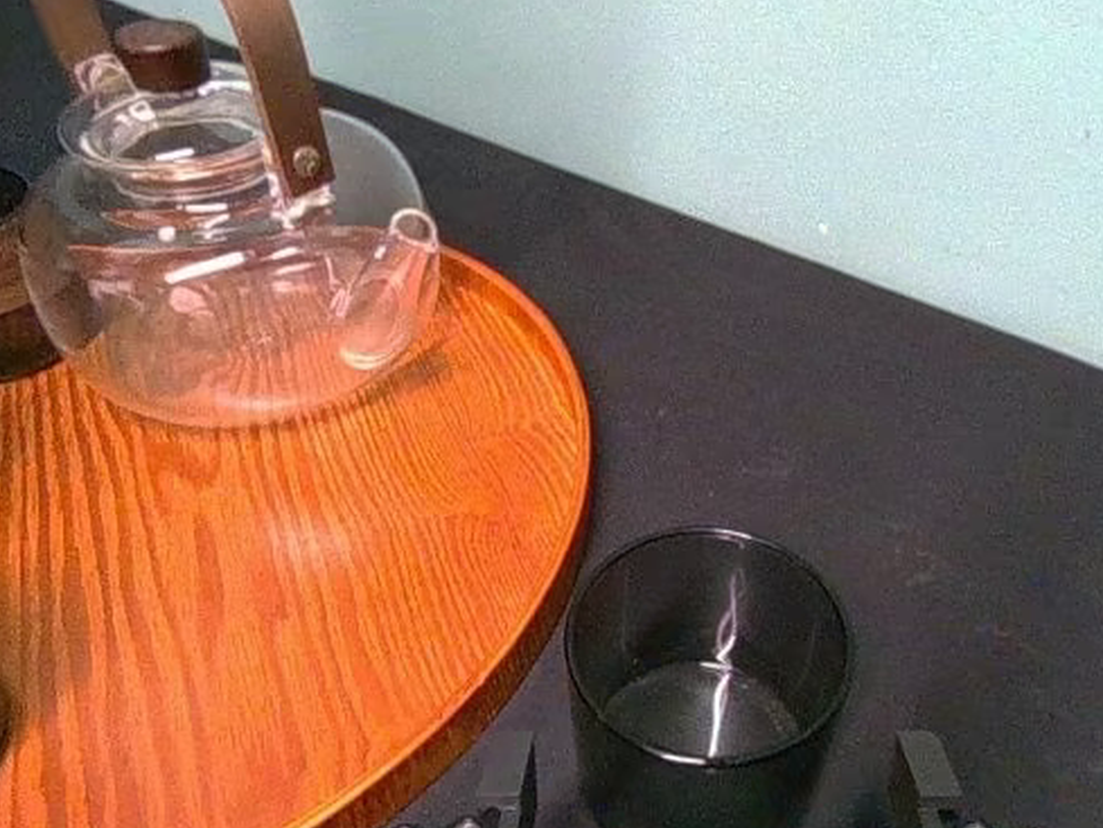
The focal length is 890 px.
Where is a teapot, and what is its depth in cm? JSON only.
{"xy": [231, 240], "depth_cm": 28.4}
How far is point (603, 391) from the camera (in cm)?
35.1
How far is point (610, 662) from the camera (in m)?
0.24
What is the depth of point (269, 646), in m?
0.26
